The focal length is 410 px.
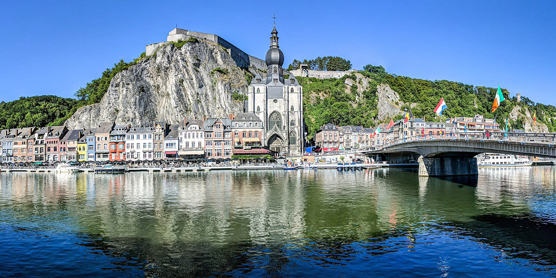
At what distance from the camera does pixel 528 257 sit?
19.3 m

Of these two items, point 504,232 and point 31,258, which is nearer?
point 31,258

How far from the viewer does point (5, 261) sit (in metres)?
18.8

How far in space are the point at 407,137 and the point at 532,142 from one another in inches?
1168

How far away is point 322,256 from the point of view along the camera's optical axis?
63.0 ft

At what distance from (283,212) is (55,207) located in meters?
18.8

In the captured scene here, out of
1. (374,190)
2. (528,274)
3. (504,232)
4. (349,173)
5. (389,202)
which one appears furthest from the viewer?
(349,173)

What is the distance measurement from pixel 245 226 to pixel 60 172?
2613 inches

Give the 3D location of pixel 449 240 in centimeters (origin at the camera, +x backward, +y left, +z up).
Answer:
(-2212, -925, -550)

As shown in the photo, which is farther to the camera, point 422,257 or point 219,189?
point 219,189

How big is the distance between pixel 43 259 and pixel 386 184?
135ft

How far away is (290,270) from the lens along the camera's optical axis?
1711 centimetres

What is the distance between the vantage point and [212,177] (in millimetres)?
61844

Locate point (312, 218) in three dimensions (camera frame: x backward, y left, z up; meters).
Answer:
(-28.31, -2.42, -5.50)

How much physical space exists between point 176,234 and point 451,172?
49146 mm

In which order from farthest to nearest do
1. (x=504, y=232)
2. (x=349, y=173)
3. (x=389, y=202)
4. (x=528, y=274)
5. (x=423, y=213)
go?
(x=349, y=173) > (x=389, y=202) > (x=423, y=213) > (x=504, y=232) > (x=528, y=274)

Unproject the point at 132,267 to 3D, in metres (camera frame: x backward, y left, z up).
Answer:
(-17.67, 6.29, -5.55)

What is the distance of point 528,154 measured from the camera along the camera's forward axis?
36875mm

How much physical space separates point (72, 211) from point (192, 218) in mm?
10790

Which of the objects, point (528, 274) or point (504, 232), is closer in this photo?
point (528, 274)

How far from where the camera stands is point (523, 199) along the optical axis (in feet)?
121

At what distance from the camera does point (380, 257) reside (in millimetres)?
18984

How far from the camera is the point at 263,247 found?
2066cm
